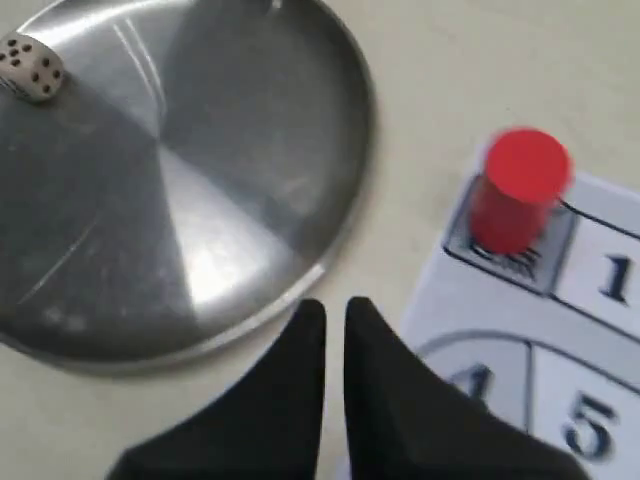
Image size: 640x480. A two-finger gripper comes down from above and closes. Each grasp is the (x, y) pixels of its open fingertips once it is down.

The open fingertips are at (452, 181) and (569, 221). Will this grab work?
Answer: Yes

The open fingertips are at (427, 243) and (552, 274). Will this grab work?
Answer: No

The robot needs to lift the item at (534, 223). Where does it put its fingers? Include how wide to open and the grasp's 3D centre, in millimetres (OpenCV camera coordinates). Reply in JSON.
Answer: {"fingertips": [[451, 174], [573, 226]], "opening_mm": 57, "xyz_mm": [87, -9, 226]}

